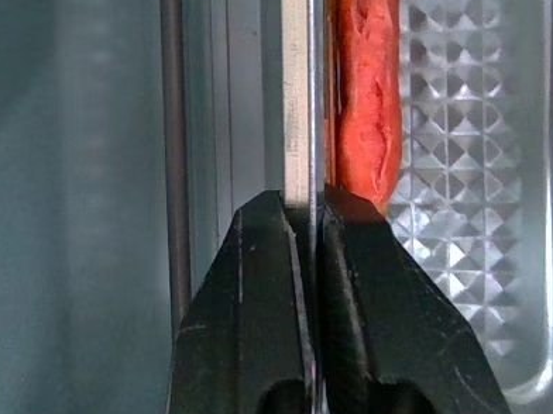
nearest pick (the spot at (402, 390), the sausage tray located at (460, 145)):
the spot at (402, 390)
